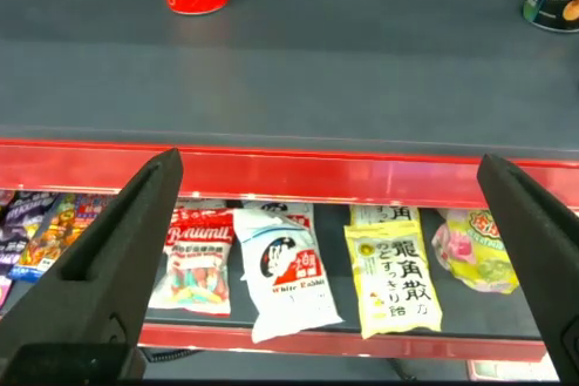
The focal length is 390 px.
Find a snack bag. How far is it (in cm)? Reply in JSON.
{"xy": [400, 305], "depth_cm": 54.6}
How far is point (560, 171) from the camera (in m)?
0.266
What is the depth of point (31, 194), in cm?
67.8
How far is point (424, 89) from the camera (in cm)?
30.4
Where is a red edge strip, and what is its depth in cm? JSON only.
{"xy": [162, 334], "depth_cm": 53.7}
